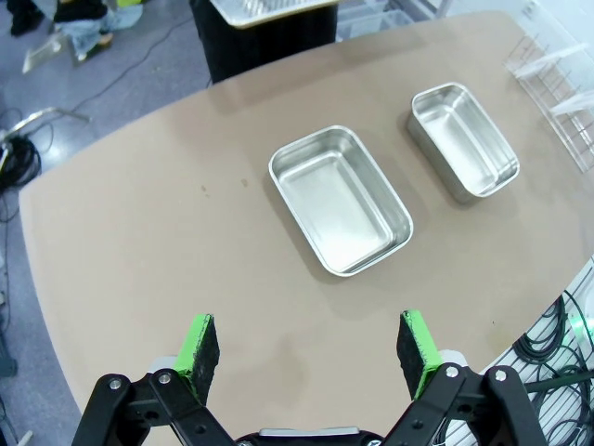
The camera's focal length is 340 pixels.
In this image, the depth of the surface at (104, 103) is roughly 1.463 m.
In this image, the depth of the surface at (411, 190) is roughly 0.474 m.
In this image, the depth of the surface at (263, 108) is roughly 0.499 m.
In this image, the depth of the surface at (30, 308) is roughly 1.175 m.
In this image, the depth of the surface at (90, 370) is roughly 0.380 m.
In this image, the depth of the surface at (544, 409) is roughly 0.503 m.
